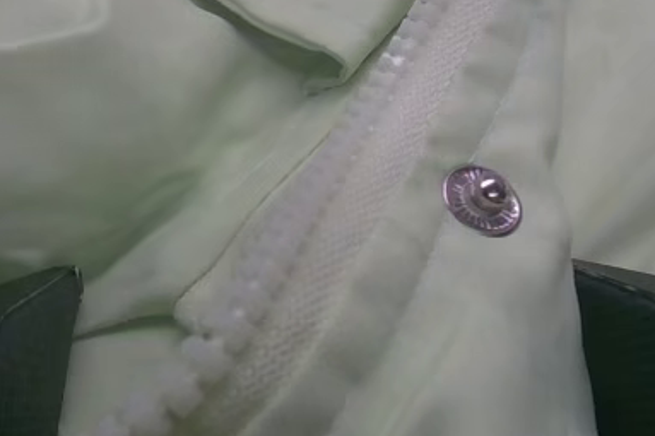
- To pick up the metal snap, how wide is it across?
- 1.1 centimeters
- what is distance of the metal snap to the camera
1: 12.8 centimeters 2: 8.1 centimeters
- 2
- Give me the range from the camera to the pale plastic zipper teeth.
1: 7.7 centimeters 2: 16.5 centimeters
- 1
- The metal snap from the pale plastic zipper teeth, distance?
1: 4.5 centimeters 2: 2.6 centimeters
- 2
